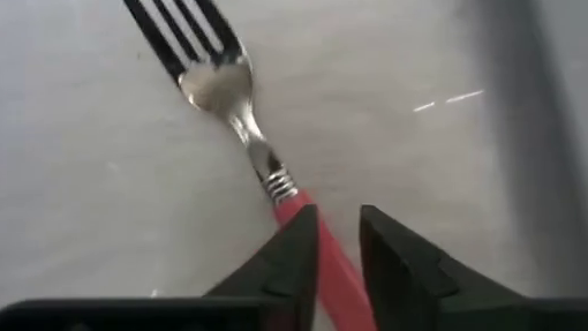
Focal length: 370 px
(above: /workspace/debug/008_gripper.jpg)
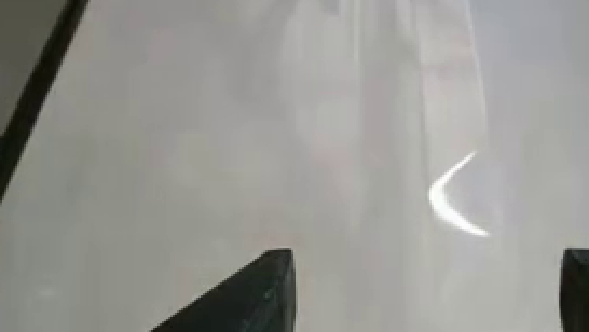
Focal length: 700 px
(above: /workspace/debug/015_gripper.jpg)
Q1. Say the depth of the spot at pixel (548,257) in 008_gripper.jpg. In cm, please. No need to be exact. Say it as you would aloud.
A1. sixteen centimetres

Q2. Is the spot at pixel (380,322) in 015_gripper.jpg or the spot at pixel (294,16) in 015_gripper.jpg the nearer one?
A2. the spot at pixel (380,322) in 015_gripper.jpg

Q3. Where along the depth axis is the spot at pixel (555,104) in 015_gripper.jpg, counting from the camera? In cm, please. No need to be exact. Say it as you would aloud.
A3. thirty-one centimetres

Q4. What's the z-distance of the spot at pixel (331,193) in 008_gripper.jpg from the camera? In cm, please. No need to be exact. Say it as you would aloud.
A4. seventeen centimetres

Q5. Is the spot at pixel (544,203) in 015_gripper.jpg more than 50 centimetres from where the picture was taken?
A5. no

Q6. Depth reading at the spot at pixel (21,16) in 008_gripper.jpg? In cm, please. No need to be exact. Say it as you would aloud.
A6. nineteen centimetres

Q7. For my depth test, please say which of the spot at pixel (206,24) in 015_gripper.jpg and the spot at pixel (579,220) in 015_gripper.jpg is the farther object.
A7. the spot at pixel (206,24) in 015_gripper.jpg

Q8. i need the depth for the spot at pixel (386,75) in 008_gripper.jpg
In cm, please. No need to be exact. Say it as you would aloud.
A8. seventeen centimetres

